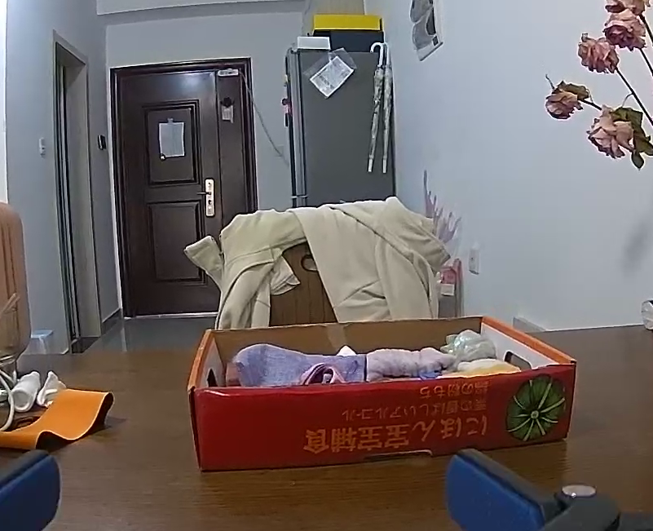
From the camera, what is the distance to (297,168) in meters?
3.322

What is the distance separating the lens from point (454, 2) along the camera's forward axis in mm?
2107

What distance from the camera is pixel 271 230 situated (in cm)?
140.2

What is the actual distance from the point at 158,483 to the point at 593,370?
53.5cm

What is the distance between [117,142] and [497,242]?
12.411ft

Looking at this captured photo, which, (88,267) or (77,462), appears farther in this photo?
(88,267)

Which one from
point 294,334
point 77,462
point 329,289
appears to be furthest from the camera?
point 329,289

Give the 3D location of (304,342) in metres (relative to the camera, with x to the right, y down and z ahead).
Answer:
(-0.024, 0.086, 0.681)

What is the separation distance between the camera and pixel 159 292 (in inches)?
193.63

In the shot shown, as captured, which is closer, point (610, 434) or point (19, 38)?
point (610, 434)

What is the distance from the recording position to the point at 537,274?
1639 mm

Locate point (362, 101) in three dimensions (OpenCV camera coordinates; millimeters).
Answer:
(207, -897, 3256)

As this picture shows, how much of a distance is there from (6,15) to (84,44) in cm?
154.9

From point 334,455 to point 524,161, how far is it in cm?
141.6

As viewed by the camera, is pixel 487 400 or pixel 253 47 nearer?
pixel 487 400

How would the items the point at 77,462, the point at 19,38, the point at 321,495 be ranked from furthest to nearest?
the point at 19,38, the point at 77,462, the point at 321,495

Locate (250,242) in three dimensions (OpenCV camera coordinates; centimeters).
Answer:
(-17.3, -5.3, 139.1)

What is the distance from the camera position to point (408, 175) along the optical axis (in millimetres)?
3053

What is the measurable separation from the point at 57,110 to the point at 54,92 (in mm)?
237

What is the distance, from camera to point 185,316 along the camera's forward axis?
4918 mm

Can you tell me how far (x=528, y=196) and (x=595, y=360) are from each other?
39.56 inches

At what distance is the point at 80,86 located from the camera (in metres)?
4.030

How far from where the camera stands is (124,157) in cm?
481.3
